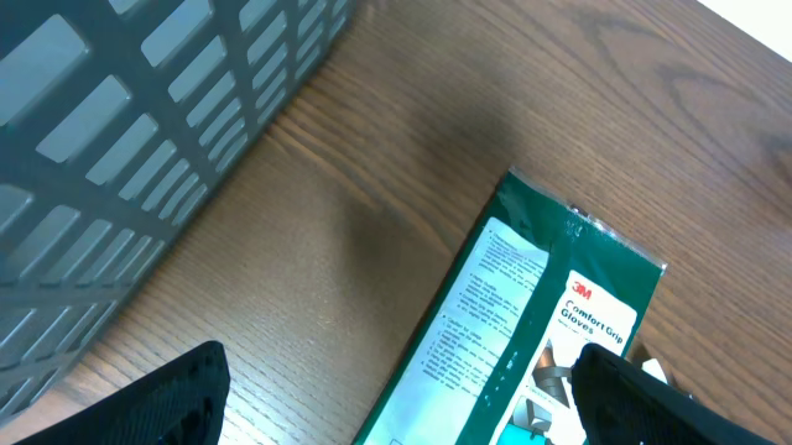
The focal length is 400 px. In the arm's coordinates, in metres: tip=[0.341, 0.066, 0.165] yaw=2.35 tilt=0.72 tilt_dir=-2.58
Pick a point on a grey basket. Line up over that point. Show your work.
Grey basket: pixel (150, 84)
Where the gripper would land: (344, 339)
Offset right in the image ≈ -0.072 m
Offset up in the image ≈ 0.078 m
Image right, in the arm's axes = (cos(yaw), sin(yaw)) = (cos(2.35), sin(2.35)) = (-0.703, 0.711)
Image up, in the arm's axes = (-sin(yaw), cos(yaw)) = (-0.711, -0.703)
Move = offset right * image right + offset up * image up = -0.072 * (-0.703, 0.711) + 0.078 * (-0.711, -0.703) = (-0.005, -0.106) m
Goal = tip + move = (0.341, 0.066) + (-0.005, -0.106) = (0.336, -0.040) m
Distance to move = sqrt((-0.005)^2 + (-0.106)^2) = 0.106 m
Lined up before moving (within 0.02 m)? 0.106 >= 0.02, so no
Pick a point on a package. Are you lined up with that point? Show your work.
Package: pixel (548, 286)
Where the gripper would land: (344, 339)
Offset right in the image ≈ 0.139 m
Offset up in the image ≈ 0.037 m
Image right, in the arm's axes = (cos(yaw), sin(yaw)) = (cos(2.35), sin(2.35)) = (-0.703, 0.711)
Image up, in the arm's axes = (-sin(yaw), cos(yaw)) = (-0.711, -0.703)
Move = offset right * image right + offset up * image up = 0.139 * (-0.703, 0.711) + 0.037 * (-0.711, -0.703) = (-0.124, 0.073) m
Goal = tip + move = (0.341, 0.066) + (-0.124, 0.073) = (0.217, 0.139) m
Distance to move = sqrt((-0.124)^2 + 0.073^2) = 0.144 m
Lined up (within 0.02 m)? 0.144 >= 0.02, so no
